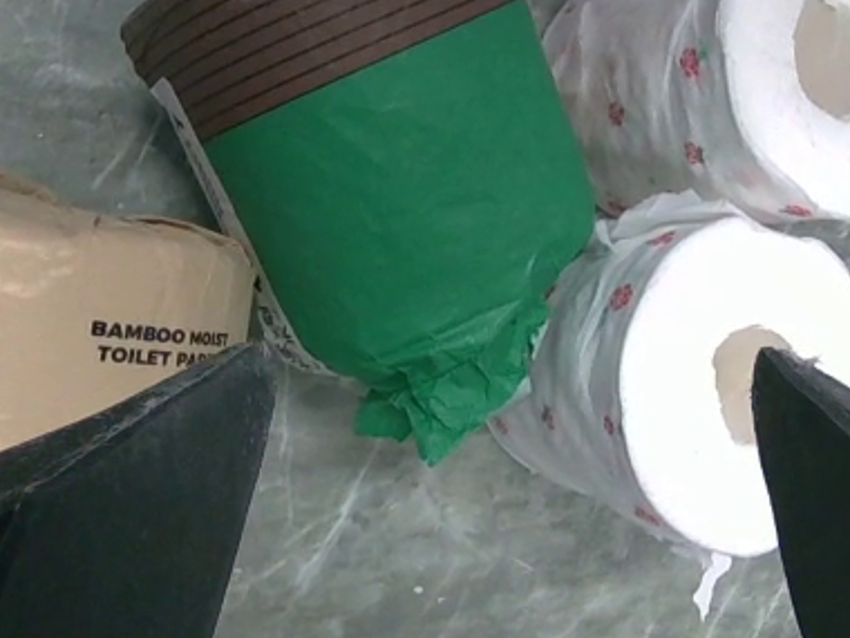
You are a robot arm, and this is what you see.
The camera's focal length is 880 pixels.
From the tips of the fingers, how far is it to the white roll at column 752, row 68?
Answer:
164 millimeters
